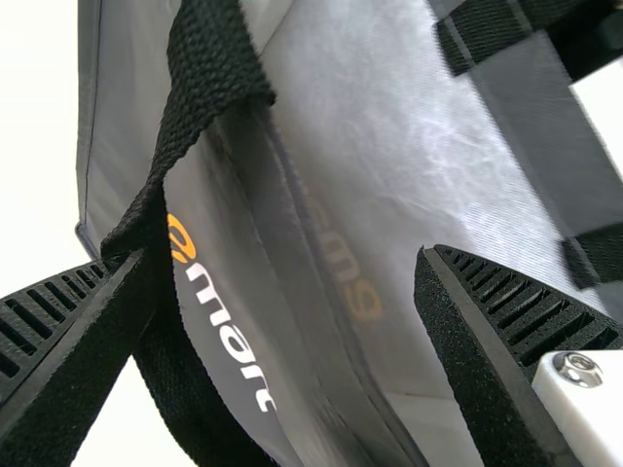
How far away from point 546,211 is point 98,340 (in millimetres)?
189

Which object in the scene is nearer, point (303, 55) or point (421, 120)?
point (421, 120)

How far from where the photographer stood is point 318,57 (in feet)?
0.806

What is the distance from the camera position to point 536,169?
0.175 m

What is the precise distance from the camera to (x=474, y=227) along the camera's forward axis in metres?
0.208

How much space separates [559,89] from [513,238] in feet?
0.244

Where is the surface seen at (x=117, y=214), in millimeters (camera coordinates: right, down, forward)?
(-150, -14, 293)

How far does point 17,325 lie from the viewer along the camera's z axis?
7.5 cm

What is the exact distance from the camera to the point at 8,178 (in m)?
0.385

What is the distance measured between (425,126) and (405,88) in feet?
0.080

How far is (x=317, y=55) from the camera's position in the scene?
0.245 meters

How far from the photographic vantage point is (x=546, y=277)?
0.637ft

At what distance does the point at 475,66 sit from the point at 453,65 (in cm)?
1.2

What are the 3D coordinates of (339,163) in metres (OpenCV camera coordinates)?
(0.018, -0.046, 0.254)

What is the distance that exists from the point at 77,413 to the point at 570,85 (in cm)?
19.6

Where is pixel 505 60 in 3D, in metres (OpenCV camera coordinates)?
(0.084, -0.074, 0.164)

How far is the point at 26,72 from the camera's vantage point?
42.3cm

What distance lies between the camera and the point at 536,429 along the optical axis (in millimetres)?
57

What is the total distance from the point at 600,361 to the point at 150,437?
0.428 m

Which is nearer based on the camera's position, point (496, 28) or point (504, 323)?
point (504, 323)

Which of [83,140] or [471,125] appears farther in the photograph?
[83,140]

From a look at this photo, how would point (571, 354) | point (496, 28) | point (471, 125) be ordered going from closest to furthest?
point (571, 354) → point (496, 28) → point (471, 125)

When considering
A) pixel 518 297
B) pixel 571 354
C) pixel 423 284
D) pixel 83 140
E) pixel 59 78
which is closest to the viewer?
pixel 571 354
